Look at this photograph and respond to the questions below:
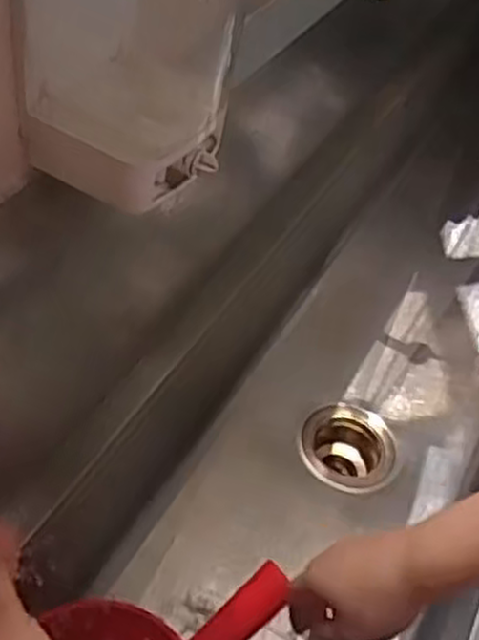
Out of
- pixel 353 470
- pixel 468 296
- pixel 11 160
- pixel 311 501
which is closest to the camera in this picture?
pixel 11 160

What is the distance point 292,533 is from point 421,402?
255 millimetres

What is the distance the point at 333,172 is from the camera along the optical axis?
112.6 centimetres

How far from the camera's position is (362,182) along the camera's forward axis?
116.4 cm

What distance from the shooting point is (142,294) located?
104.3 cm

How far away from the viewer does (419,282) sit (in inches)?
44.36

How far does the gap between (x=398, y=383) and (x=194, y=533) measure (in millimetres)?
344

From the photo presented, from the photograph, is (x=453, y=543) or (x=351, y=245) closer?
(x=453, y=543)

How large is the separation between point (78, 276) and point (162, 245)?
13.2 centimetres

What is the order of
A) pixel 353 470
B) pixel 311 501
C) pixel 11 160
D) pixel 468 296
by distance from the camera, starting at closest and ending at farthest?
1. pixel 11 160
2. pixel 311 501
3. pixel 353 470
4. pixel 468 296

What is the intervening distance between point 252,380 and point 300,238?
0.801 feet

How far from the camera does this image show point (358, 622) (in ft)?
1.695

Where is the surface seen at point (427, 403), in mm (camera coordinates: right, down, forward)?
(236, 102, 986)

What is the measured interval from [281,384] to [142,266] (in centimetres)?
25.2

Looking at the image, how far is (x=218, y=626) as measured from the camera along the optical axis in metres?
0.656

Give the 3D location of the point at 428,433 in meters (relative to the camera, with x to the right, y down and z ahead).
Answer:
(0.227, 0.133, 0.949)

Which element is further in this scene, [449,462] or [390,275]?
[390,275]

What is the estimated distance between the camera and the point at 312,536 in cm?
84.5

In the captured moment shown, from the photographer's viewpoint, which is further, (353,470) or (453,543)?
(353,470)

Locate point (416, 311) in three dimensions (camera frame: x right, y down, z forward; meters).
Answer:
(0.248, -0.014, 1.088)

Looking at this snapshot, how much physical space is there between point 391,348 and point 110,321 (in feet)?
1.253

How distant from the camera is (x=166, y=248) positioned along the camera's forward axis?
1054 millimetres

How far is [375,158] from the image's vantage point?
1.167 metres
